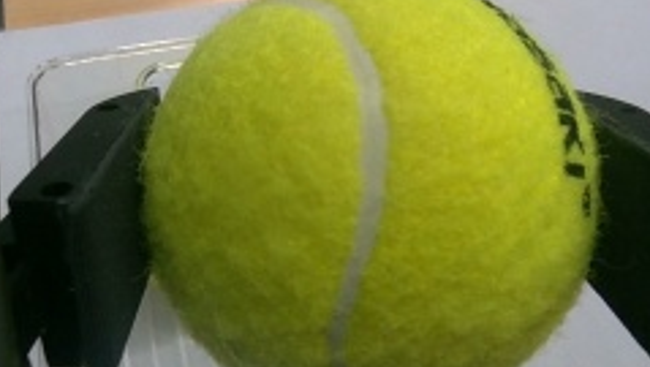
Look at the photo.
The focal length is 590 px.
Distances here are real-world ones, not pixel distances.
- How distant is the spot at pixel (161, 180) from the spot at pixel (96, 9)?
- 0.314 m
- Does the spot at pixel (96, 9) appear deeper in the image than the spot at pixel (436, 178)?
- Yes
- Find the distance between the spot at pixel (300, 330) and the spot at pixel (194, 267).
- 0.018 m
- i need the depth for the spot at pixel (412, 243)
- 0.074 m
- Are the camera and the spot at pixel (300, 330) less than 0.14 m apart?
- Yes
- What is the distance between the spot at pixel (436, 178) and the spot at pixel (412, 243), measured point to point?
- 0.009 m
